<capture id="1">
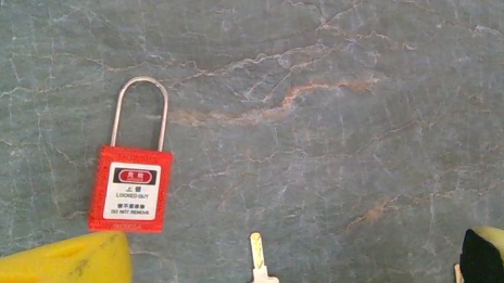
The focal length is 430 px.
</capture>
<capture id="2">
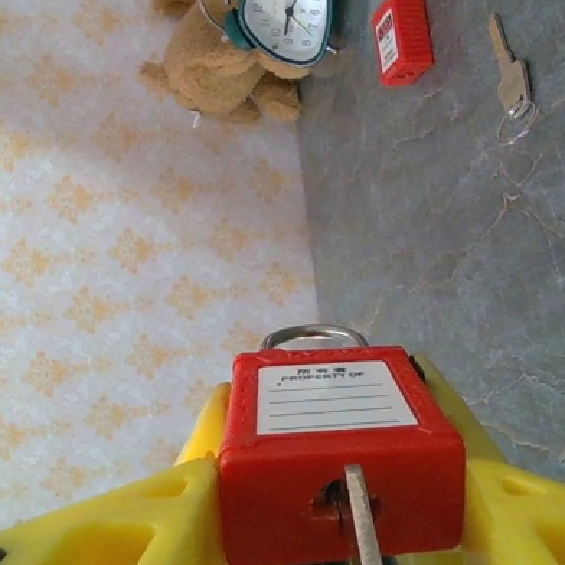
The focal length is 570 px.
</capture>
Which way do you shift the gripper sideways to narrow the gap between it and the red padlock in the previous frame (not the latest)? left
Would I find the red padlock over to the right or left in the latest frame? right
